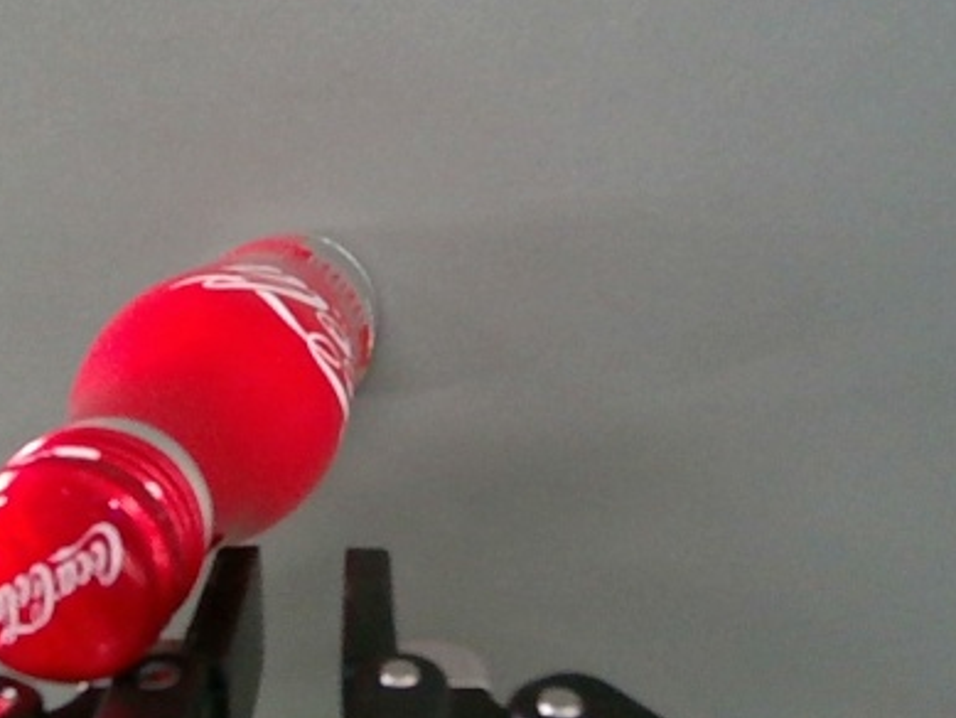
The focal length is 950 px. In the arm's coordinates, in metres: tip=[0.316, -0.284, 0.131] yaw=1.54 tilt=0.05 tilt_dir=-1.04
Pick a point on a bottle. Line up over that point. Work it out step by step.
Bottle: at (215, 392)
Spot straight below the gripper: (339, 378)
Gap right in the image ≈ -0.010 m
Gap up in the image ≈ 0.037 m
Image right, in the arm's axes = (cos(yaw), sin(yaw)) = (cos(1.54), sin(1.54)) = (0.031, 1.000)
Image up, in the arm's axes = (-sin(yaw), cos(yaw)) = (-1.000, 0.031)
Move = gap right × image right + gap up × image up = -0.010 × (0.031, 1.000) + 0.037 × (-1.000, 0.031) = (-0.037, -0.009) m
Goal = tip + move = (0.316, -0.284) + (-0.037, -0.009) = (0.279, -0.293) m
Length of the move = √((-0.037)² + (-0.009)²) = 0.038 m
Lined up before the move (within 0.02 m)? 0.038 ≥ 0.02, so no
